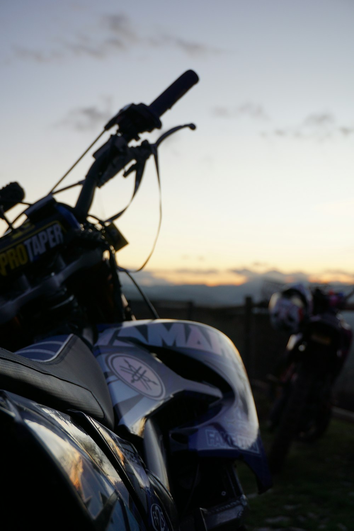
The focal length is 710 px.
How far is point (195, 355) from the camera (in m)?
1.496
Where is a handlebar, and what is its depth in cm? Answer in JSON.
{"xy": [127, 132], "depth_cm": 167.5}
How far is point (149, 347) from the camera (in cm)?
149.1
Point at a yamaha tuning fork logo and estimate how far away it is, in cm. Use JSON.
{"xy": [137, 375], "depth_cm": 138.1}
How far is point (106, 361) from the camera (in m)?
1.382
